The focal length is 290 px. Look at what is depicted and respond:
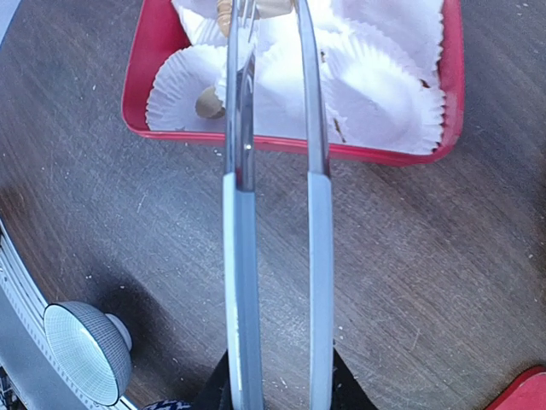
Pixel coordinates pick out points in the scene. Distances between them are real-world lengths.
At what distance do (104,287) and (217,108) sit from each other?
213mm

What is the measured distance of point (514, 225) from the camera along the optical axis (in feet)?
0.49

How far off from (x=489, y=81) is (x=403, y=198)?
0.337 ft

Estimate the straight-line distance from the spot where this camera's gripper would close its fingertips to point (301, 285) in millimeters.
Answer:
103

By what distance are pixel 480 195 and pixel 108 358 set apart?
0.982 feet

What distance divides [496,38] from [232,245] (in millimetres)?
217

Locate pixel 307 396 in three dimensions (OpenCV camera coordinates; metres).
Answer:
(0.025, 0.160, 0.202)

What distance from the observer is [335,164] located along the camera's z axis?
0.18m

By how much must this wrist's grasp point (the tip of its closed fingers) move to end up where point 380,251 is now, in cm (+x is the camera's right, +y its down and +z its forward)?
(6.5, -2.3, 8.5)

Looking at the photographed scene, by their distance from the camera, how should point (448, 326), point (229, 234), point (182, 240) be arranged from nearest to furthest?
point (229, 234) → point (448, 326) → point (182, 240)

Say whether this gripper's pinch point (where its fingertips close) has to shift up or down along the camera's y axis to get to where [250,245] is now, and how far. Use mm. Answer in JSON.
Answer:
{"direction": "up", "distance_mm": 45}

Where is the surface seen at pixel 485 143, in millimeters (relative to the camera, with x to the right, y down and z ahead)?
(134, -38, 151)

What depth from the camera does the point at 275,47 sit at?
159 millimetres

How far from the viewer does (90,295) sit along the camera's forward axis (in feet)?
0.84

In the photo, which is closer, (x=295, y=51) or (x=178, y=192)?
(x=295, y=51)

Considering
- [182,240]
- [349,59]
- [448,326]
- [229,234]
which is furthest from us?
[182,240]

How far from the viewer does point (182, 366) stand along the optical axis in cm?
23.3

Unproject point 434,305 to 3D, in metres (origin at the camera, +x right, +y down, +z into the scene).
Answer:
(0.108, 0.070, 0.170)

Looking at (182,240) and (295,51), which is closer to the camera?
(295,51)

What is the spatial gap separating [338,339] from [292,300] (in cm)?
4.5

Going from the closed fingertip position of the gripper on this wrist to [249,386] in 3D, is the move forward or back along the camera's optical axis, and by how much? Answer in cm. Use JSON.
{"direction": "back", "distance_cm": 3.3}

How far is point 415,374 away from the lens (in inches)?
6.99

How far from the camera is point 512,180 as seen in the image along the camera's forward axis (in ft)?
0.48

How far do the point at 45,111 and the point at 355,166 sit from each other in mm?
343

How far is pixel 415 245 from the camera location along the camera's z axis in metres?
0.17

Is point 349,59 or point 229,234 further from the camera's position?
point 349,59

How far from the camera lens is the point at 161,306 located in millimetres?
229
